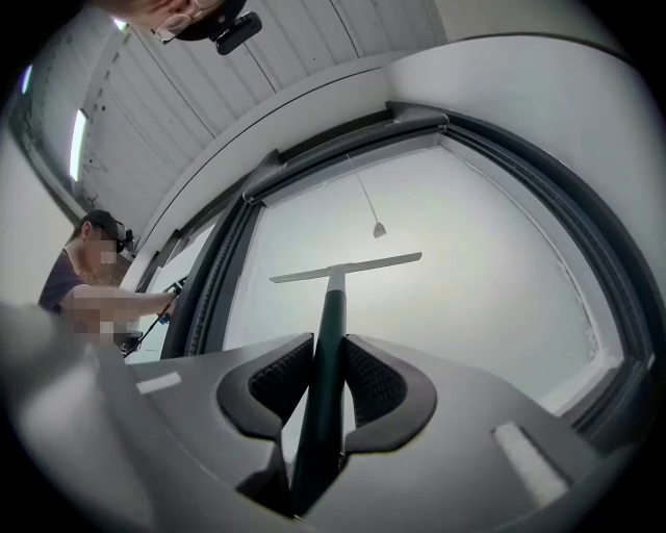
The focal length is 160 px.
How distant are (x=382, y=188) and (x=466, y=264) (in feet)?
0.974

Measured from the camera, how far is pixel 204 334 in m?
0.277

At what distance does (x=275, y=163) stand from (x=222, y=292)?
94.0cm

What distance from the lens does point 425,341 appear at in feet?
0.619

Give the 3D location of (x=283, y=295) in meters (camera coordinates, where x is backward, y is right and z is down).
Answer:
(-0.335, -0.111, 0.075)

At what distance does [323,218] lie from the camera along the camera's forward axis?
17.24 inches

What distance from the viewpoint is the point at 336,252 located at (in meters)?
0.345

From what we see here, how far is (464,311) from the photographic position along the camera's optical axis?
186 millimetres

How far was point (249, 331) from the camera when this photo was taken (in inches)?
12.27

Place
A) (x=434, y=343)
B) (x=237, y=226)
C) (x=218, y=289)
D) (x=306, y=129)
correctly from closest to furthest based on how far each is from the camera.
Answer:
(x=434, y=343) → (x=218, y=289) → (x=237, y=226) → (x=306, y=129)

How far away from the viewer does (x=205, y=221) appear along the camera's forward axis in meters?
1.357

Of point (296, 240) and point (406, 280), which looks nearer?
point (406, 280)

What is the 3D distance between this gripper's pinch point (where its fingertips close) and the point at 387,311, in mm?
160

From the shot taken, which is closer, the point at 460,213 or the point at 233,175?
the point at 460,213

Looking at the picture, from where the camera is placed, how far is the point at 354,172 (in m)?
0.523

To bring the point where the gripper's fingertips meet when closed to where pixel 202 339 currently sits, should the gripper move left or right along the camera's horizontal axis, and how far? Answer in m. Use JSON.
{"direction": "left", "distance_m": 0.284}

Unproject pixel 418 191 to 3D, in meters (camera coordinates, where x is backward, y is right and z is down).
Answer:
(-0.355, 0.217, -0.179)

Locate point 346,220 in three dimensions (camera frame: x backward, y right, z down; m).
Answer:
(-0.395, 0.031, -0.105)

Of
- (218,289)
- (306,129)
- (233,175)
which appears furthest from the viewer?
(233,175)

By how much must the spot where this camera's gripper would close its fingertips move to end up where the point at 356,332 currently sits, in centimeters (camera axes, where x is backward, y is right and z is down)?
(-12.8, 4.2, 6.0)

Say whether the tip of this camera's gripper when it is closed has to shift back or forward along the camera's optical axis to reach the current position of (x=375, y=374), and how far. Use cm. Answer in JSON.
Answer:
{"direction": "back", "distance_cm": 3.7}

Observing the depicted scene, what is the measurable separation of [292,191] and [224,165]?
41.23 inches

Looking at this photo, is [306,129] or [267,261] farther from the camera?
[306,129]

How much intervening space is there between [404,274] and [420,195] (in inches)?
8.84

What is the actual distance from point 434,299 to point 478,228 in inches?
7.01

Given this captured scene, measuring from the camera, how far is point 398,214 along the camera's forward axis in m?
0.339

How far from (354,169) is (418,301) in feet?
1.620
